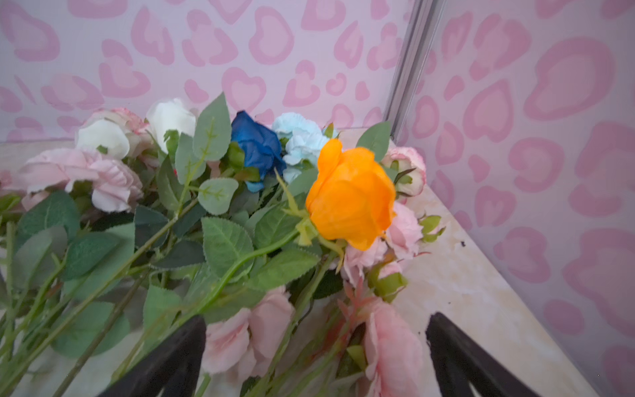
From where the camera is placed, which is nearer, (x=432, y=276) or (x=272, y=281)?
(x=272, y=281)

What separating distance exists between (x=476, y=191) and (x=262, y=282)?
1.116 ft

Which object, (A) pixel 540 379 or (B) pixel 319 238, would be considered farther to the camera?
(A) pixel 540 379

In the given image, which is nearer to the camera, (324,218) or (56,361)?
(324,218)

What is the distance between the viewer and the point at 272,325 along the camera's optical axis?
14.3cm

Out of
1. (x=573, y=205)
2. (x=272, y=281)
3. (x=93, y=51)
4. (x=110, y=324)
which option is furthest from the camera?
(x=93, y=51)

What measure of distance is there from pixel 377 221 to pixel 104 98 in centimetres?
45.7

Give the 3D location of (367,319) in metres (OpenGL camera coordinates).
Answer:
(0.034, -0.077, -0.152)

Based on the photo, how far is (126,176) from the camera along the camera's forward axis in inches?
7.92

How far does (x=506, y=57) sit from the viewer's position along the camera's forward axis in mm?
278

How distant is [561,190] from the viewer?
24.0 cm

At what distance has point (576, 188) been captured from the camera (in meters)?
0.230

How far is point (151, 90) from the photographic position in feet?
1.170

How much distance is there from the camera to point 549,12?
23.6cm

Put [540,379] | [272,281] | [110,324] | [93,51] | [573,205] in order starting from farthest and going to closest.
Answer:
[93,51], [573,205], [540,379], [110,324], [272,281]

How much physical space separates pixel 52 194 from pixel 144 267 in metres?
0.087

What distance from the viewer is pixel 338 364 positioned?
0.154m

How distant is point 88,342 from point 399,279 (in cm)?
21.6

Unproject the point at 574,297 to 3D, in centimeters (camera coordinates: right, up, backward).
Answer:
(27.2, -9.8, -23.8)

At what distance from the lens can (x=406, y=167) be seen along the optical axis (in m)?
0.273

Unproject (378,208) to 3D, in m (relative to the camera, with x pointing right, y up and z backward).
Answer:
(0.035, -0.006, -0.130)

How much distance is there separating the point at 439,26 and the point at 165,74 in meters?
0.443

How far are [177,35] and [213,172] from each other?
263mm
